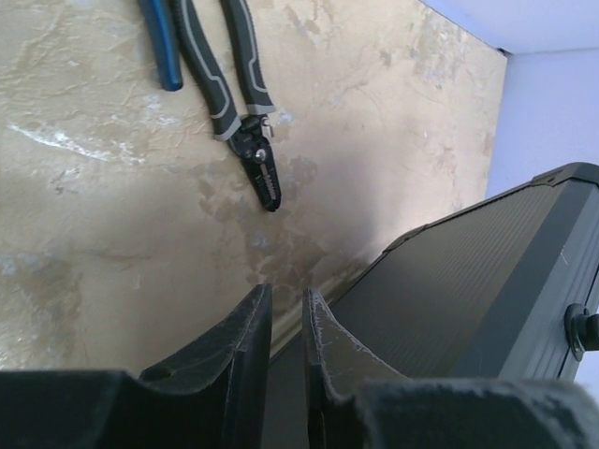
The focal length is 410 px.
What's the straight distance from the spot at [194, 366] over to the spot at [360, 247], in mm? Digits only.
390

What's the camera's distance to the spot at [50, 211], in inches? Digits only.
8.4

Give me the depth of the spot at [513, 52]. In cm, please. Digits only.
71.5

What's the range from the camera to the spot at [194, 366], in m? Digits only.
0.076

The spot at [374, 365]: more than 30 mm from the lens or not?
Yes

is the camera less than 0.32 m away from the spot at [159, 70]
Yes

